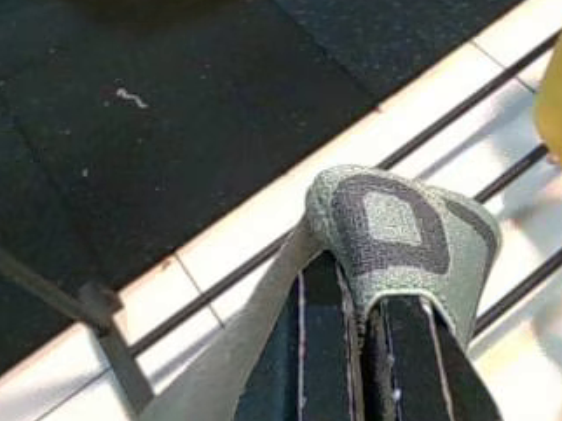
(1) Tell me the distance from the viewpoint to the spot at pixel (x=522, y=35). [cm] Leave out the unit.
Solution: 103.8
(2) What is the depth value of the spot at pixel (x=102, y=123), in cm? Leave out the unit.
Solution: 110.6
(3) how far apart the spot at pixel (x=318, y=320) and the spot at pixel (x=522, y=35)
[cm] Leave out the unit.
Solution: 105.3
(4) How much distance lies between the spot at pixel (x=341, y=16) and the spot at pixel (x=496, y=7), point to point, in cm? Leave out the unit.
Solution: 24.2
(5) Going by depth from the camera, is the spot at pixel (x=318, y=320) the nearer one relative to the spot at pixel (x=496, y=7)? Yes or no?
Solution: yes
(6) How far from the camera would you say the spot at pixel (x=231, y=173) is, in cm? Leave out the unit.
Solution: 102.5
